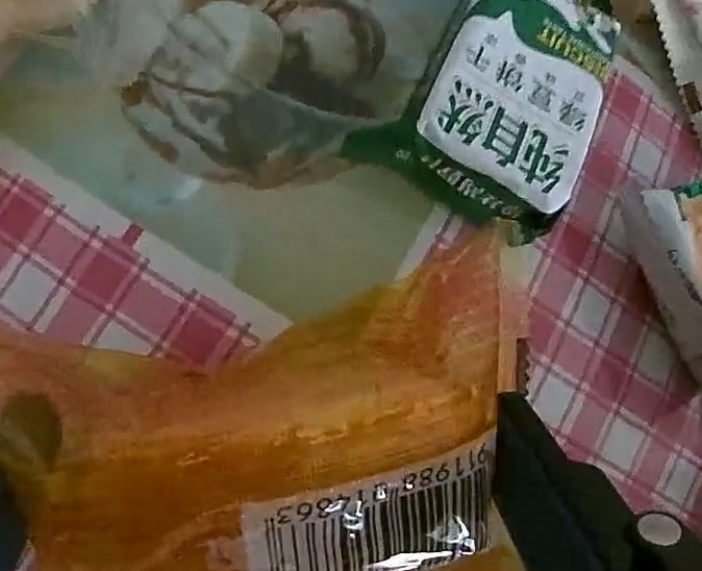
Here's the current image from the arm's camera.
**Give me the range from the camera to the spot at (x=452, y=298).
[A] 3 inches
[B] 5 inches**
B

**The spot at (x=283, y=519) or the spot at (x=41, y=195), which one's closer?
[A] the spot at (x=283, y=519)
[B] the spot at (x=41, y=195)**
A

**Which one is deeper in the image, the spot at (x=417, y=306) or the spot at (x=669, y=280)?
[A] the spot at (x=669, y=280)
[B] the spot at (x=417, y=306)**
A

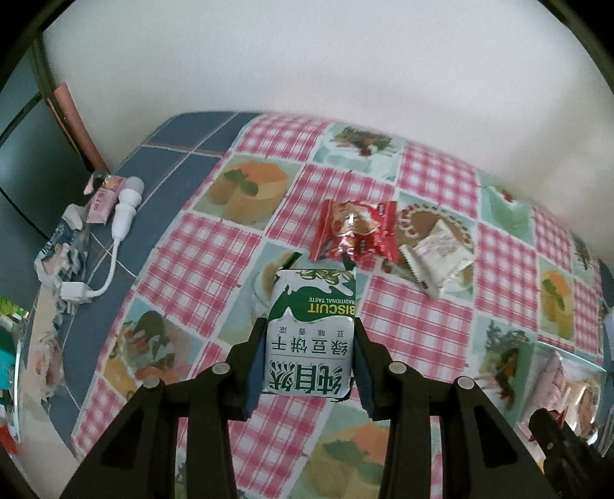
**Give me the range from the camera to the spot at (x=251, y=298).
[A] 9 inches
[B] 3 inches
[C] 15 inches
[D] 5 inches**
A

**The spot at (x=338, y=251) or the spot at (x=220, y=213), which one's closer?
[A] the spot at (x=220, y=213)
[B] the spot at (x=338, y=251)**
B

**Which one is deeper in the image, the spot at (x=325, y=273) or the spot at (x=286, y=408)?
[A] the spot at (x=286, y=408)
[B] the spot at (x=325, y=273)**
A

